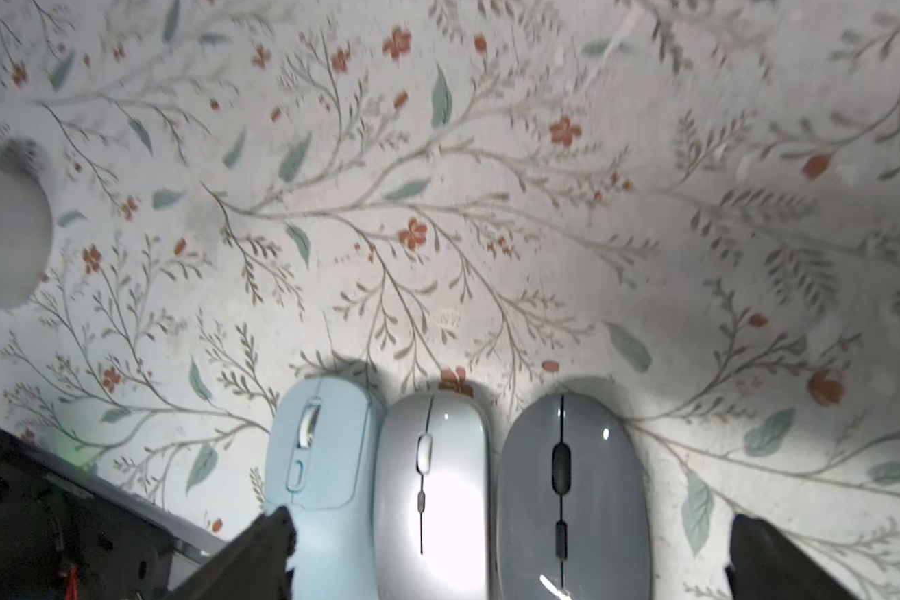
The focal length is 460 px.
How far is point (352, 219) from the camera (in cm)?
24.9
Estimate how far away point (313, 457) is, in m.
0.213
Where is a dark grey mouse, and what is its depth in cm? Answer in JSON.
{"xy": [574, 526], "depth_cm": 17.6}
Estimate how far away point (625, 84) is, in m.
0.207
